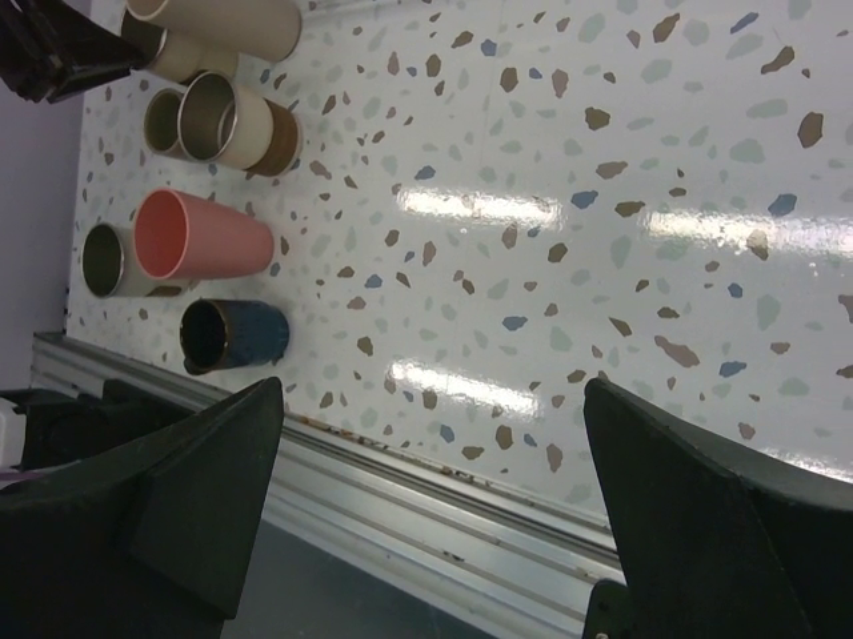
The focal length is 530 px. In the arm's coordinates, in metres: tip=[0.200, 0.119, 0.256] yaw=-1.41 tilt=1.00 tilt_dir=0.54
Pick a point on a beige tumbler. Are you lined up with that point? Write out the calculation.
Beige tumbler: pixel (256, 27)
Spot straight below the gripper: (612, 360)
Error right in the image ≈ -0.288 m
Error up in the image ≈ 0.290 m
Image right, in the arm's axes = (cos(yaw), sin(yaw)) = (cos(-1.41), sin(-1.41)) = (0.160, -0.987)
Image up, in the arm's axes = (-sin(yaw), cos(yaw)) = (0.987, 0.160)
Move = error right × image right + error up × image up = -0.288 × (0.160, -0.987) + 0.290 × (0.987, 0.160) = (0.240, 0.331) m
New position = tip + move = (0.200, 0.119) + (0.240, 0.331) = (0.440, 0.450) m
Length of the move = √(0.240² + 0.331²) = 0.409 m
Lined up (within 0.02 m)? 0.409 ≥ 0.02, so no
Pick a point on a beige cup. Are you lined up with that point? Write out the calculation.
Beige cup: pixel (215, 127)
Spot straight below the gripper: (612, 360)
Error right in the image ≈ -0.343 m
Error up in the image ≈ 0.212 m
Image right, in the arm's axes = (cos(yaw), sin(yaw)) = (cos(-1.41), sin(-1.41)) = (0.160, -0.987)
Image up, in the arm's axes = (-sin(yaw), cos(yaw)) = (0.987, 0.160)
Move = error right × image right + error up × image up = -0.343 × (0.160, -0.987) + 0.212 × (0.987, 0.160) = (0.154, 0.372) m
New position = tip + move = (0.200, 0.119) + (0.154, 0.372) = (0.354, 0.491) m
Length of the move = √(0.154² + 0.372²) = 0.403 m
Lined up (within 0.02 m)? 0.403 ≥ 0.02, so no
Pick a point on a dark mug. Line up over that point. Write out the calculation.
Dark mug: pixel (227, 333)
Spot straight below the gripper: (612, 360)
Error right in the image ≈ -0.294 m
Error up in the image ≈ 0.018 m
Image right, in the arm's axes = (cos(yaw), sin(yaw)) = (cos(-1.41), sin(-1.41)) = (0.160, -0.987)
Image up, in the arm's axes = (-sin(yaw), cos(yaw)) = (0.987, 0.160)
Move = error right × image right + error up × image up = -0.294 × (0.160, -0.987) + 0.018 × (0.987, 0.160) = (-0.029, 0.293) m
New position = tip + move = (0.200, 0.119) + (-0.029, 0.293) = (0.171, 0.412) m
Length of the move = √((-0.029)² + 0.293²) = 0.294 m
Lined up before the move (within 0.02 m)? 0.294 ≥ 0.02, so no
